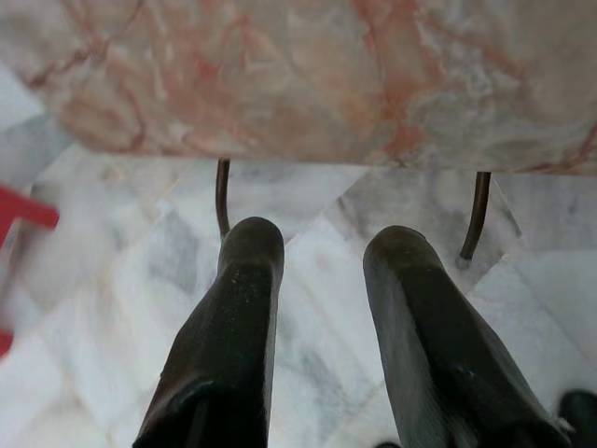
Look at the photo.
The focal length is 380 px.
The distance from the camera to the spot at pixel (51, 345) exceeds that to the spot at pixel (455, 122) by 11.9 inches.
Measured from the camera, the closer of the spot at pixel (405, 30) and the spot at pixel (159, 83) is the spot at pixel (405, 30).
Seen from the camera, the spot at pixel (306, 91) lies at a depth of 16.9 inches.
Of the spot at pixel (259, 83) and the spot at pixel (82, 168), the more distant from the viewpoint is the spot at pixel (82, 168).
